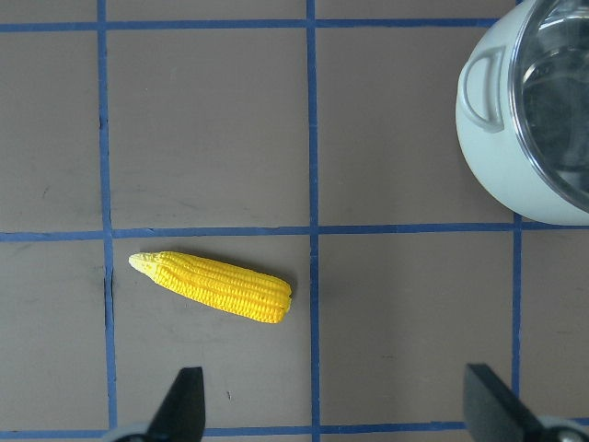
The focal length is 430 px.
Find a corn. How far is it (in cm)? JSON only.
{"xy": [259, 296], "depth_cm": 45.2}
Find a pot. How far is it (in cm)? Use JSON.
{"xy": [522, 101], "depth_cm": 36.1}
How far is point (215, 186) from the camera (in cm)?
49.4
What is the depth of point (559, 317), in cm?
50.5
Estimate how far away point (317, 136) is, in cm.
49.3
